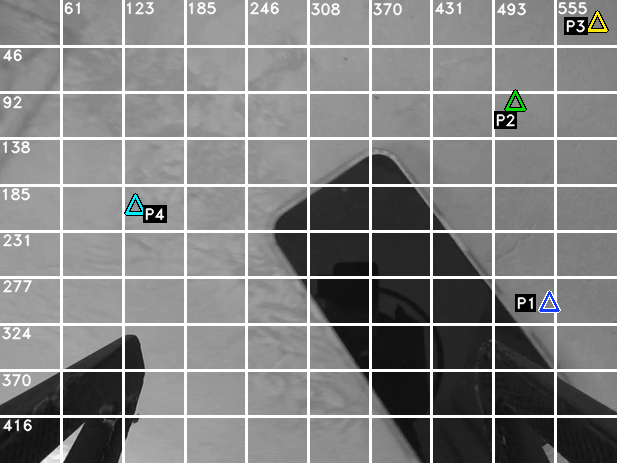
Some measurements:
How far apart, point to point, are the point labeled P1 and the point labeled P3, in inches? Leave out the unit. 6
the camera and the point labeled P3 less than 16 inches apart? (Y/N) Y
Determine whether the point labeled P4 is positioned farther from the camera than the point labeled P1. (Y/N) Y
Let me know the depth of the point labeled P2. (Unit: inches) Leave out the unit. 8
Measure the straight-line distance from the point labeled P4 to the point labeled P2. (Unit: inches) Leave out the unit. 8
